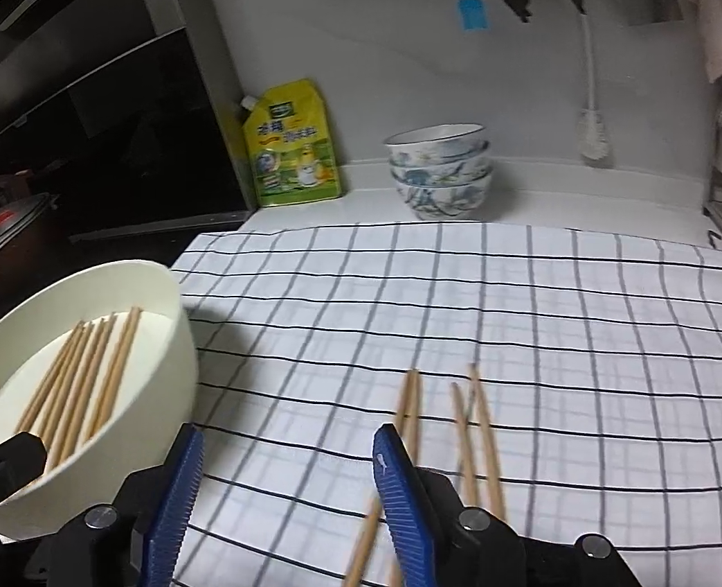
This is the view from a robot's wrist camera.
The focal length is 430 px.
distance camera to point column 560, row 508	0.208 m
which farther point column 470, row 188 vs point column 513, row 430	Point column 470, row 188
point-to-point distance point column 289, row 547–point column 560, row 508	0.162 m
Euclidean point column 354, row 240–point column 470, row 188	0.139 m
